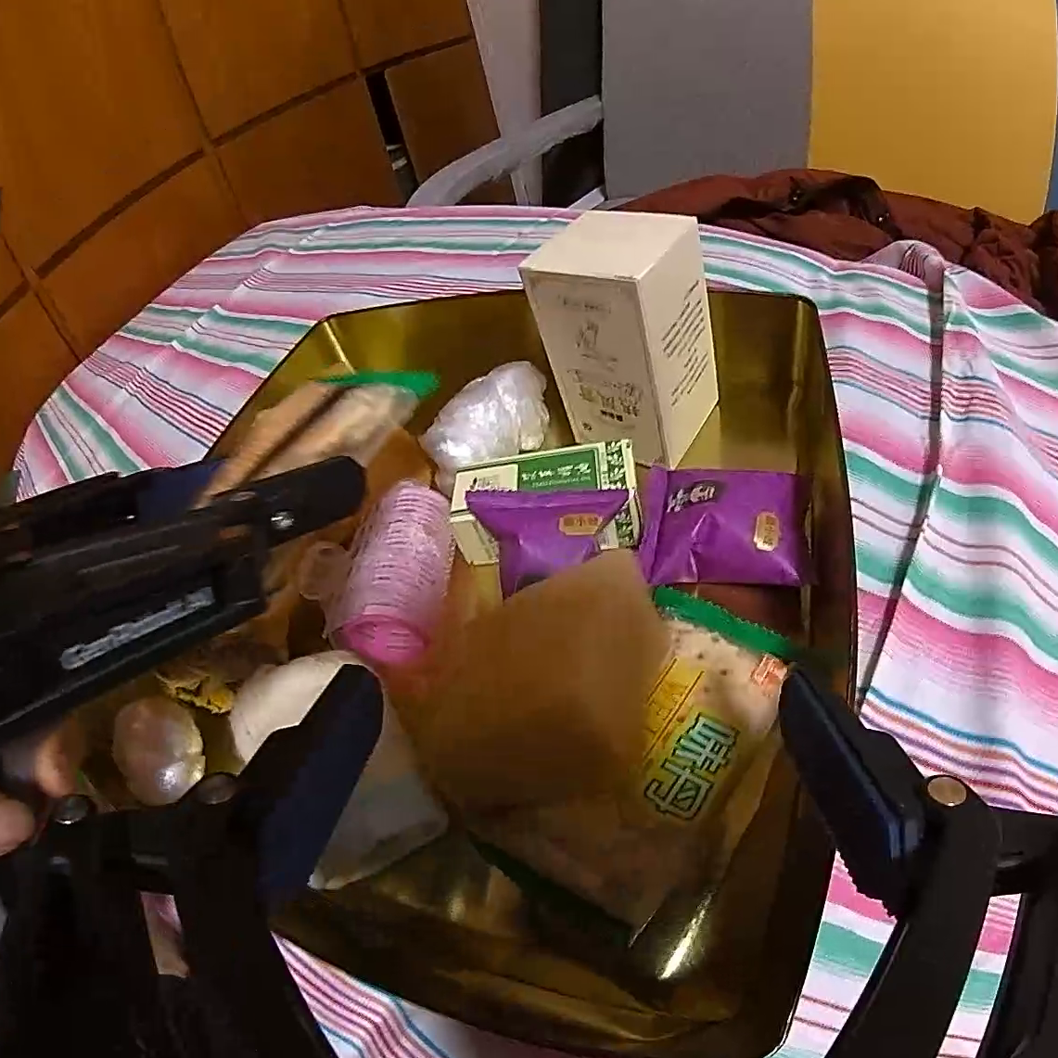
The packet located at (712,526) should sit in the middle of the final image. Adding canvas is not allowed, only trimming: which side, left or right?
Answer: Left.
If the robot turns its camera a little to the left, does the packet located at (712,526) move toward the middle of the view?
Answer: No.
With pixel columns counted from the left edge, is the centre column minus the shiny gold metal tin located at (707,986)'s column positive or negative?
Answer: Negative.
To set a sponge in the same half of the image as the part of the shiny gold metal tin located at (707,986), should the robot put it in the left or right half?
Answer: Right.
